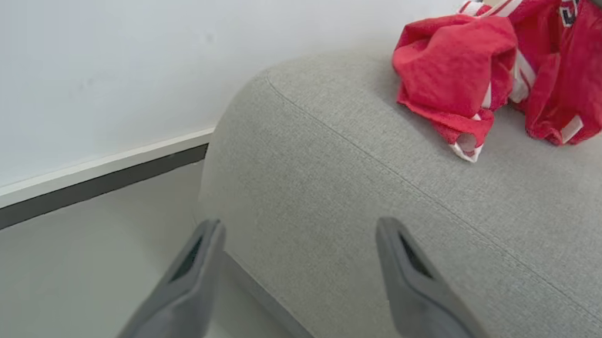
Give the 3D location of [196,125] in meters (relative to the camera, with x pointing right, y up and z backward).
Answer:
(-0.202, 0.085, -0.739)

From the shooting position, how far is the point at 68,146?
546 mm

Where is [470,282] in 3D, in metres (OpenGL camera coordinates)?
(0.141, -0.095, -0.308)

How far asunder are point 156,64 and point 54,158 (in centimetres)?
20.7

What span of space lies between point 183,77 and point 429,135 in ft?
1.436

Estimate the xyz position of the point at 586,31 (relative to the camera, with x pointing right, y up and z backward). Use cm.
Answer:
(26.3, 12.7, -35.4)

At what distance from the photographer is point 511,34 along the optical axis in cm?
36.3

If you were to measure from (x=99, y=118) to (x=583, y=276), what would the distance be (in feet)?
2.008

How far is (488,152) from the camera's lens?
1.218 ft

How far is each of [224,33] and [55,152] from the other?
328mm

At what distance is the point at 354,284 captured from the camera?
36.2cm

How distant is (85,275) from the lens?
0.511m

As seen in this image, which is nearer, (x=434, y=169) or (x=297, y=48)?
(x=434, y=169)

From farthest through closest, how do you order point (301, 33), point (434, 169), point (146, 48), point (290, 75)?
1. point (301, 33)
2. point (146, 48)
3. point (290, 75)
4. point (434, 169)

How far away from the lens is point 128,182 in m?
0.669

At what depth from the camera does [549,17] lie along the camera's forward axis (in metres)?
0.383

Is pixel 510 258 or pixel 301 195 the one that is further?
pixel 301 195

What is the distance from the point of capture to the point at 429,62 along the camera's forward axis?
0.373 meters

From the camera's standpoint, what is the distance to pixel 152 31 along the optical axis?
1.803 feet

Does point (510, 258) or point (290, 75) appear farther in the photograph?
point (290, 75)

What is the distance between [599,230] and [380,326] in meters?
0.211

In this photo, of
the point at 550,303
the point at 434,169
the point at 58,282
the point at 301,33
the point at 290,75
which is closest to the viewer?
the point at 550,303

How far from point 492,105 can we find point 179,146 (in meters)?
0.535
